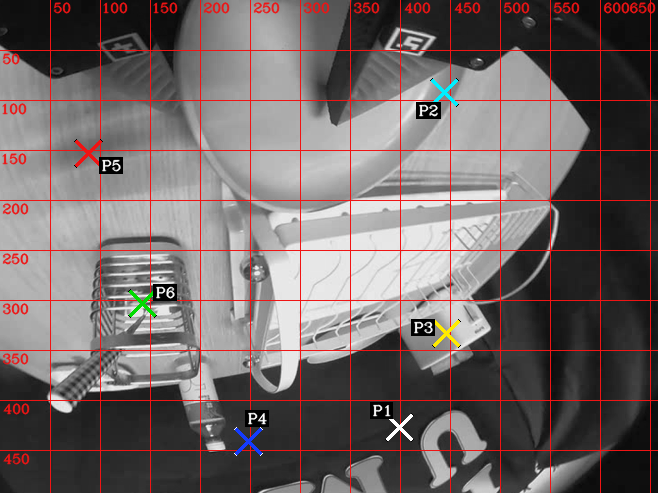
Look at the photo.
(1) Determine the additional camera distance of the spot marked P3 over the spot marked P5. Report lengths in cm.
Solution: 46.0 cm
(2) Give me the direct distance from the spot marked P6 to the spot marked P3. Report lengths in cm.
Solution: 59.5 cm
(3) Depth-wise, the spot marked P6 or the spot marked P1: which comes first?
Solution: the spot marked P6
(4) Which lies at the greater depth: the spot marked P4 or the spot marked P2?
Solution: the spot marked P4
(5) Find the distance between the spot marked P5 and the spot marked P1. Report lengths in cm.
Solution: 90.6 cm
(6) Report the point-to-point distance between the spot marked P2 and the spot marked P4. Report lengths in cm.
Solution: 75.9 cm
